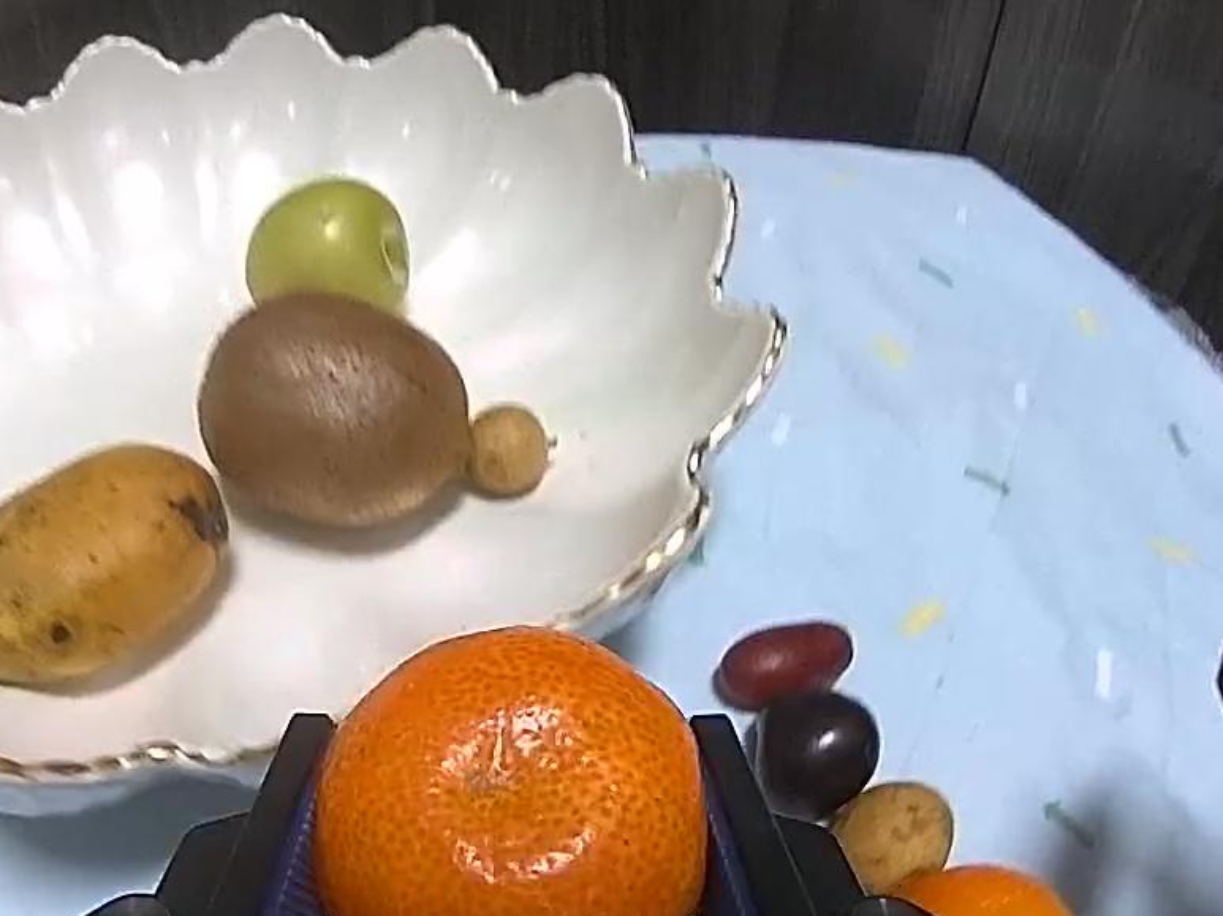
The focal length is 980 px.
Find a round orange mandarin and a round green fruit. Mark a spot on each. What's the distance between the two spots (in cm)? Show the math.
Round orange mandarin: at (511, 825), depth ≈ 8.8 cm
Round green fruit: at (329, 242), depth ≈ 25.6 cm
Offset in the image plane ≈ 11.0 cm
Depth offset = 25.6 - 8.8 = 16.8 cm
Straight-line distance = √(offset in the image plane² + depth offset²) = √(11.0² + 16.8²) = 20.1 cm
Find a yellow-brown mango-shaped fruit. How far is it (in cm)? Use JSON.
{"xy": [68, 587], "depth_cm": 18.0}
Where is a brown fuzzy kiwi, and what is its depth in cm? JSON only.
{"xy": [334, 412], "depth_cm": 20.7}
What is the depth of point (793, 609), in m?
0.235
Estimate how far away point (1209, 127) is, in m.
0.349
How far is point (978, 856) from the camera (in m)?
0.187
